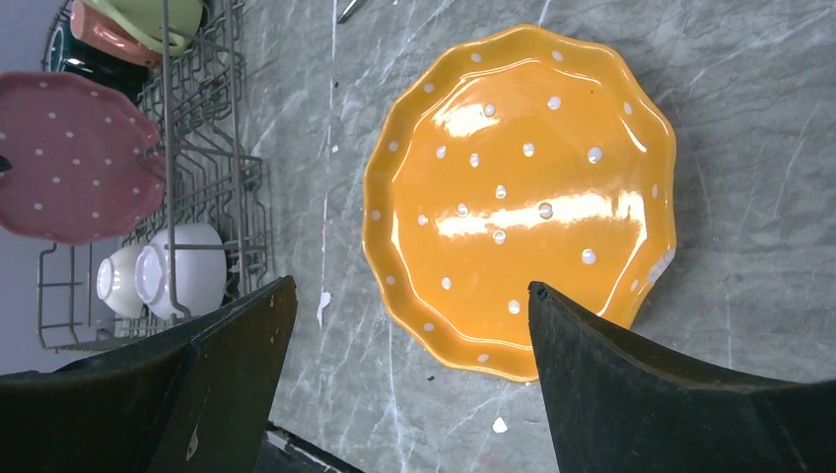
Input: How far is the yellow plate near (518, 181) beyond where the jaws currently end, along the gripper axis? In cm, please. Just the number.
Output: 10.0
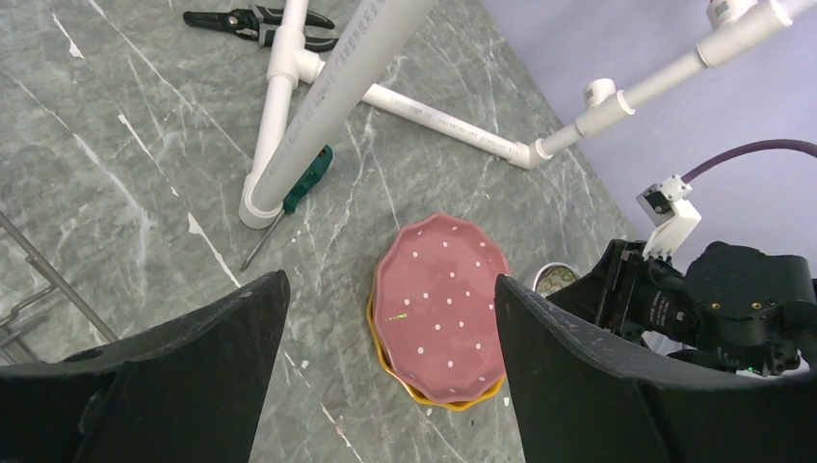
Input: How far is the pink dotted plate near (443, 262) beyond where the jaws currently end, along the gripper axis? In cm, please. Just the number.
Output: 18.6
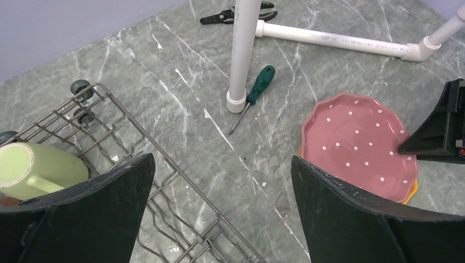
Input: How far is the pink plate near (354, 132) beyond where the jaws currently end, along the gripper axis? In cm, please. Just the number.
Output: 17.2
